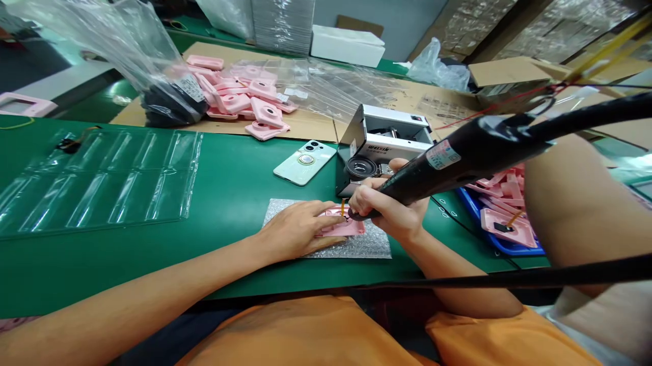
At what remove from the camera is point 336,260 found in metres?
0.251

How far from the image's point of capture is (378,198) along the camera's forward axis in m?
0.146

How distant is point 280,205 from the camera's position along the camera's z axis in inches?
11.44

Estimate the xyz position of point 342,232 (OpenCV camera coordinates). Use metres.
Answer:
(0.039, 0.106, 0.270)

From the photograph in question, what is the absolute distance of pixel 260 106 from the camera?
0.346 m

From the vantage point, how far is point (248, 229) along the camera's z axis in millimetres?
260

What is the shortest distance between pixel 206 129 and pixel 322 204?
1.188 ft

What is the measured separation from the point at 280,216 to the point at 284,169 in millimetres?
143

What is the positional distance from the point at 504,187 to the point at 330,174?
1.340ft

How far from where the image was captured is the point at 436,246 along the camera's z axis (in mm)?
194

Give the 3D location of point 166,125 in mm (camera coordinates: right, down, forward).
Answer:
(-340, -178, 348)

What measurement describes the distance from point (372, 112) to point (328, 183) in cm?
19.1

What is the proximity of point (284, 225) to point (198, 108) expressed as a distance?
15.39 inches

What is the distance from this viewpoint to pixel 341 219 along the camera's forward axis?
0.876 feet

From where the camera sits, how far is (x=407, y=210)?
0.489 ft

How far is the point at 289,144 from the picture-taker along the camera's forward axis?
0.383m

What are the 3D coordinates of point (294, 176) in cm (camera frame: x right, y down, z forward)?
(-5.4, -2.5, 32.6)

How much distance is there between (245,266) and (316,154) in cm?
30.1
